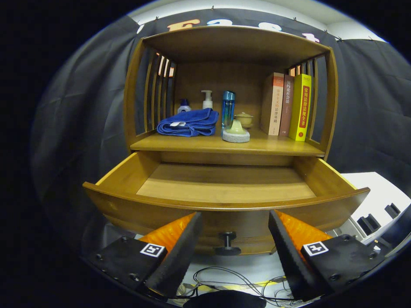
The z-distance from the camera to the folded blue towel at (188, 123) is 449mm.
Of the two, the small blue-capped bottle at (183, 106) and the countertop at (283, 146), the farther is the small blue-capped bottle.
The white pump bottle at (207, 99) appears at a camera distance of 600mm.
